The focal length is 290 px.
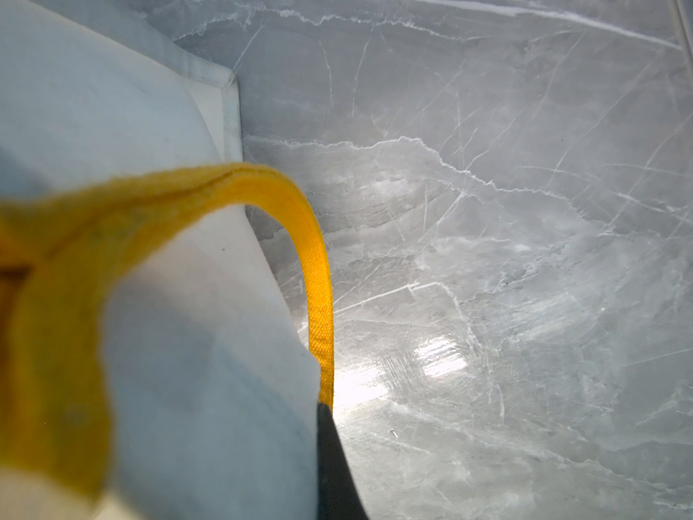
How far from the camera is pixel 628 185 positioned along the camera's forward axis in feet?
0.777

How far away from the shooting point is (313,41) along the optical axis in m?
0.214

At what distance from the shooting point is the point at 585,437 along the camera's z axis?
0.265 meters

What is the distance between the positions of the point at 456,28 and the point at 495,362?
0.782 feet

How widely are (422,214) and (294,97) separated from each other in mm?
130

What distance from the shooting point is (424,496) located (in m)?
0.270

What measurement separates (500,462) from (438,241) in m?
0.185

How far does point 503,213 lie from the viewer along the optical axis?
0.777 feet

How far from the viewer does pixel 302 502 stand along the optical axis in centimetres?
6.2

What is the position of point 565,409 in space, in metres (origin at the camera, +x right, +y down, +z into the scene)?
(0.175, 0.112, 0.261)

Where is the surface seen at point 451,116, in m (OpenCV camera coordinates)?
(0.076, -0.100, 0.225)

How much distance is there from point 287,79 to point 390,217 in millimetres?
126

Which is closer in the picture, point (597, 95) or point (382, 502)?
point (597, 95)

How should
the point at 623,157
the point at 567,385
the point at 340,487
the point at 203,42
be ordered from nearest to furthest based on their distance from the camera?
the point at 340,487
the point at 203,42
the point at 623,157
the point at 567,385

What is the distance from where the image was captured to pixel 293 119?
0.725 ft

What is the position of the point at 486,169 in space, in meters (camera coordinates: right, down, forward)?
(0.103, -0.064, 0.232)

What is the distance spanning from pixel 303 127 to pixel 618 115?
0.225 meters

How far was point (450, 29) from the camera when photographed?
0.217 metres

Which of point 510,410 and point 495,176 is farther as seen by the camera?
point 510,410

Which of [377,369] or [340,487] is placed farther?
[377,369]

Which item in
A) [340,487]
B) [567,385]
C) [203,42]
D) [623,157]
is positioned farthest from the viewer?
[567,385]

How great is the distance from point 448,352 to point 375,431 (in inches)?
3.53

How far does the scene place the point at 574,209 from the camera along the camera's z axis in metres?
0.238
